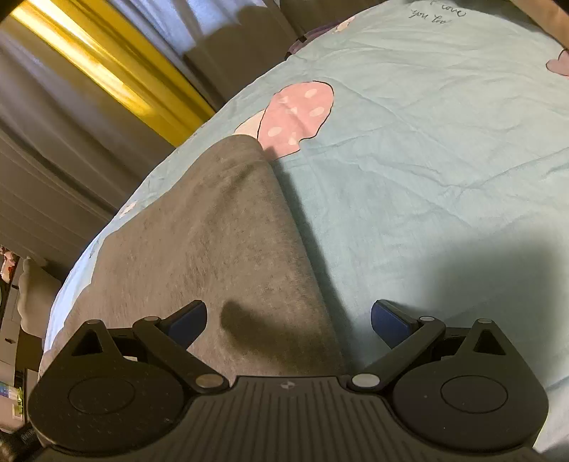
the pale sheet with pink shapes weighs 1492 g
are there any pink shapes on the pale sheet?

yes, a few

I want to know how far the surface at (x=292, y=171) is from the bedsheet at (x=427, y=160). Use a full sentence.

From the surface at (x=292, y=171) to the bedsheet at (x=427, y=160) it is 11.2cm.

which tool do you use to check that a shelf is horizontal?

a spirit level

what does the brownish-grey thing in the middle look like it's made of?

It looks like soft fabric.

Give me the direct distance from the spot at (x=213, y=249) to the surface at (x=304, y=89). Use a full sentence.

The Euclidean distance from the spot at (x=213, y=249) to the surface at (x=304, y=89) measures 22.7cm.

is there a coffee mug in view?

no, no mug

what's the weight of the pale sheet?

1492 g

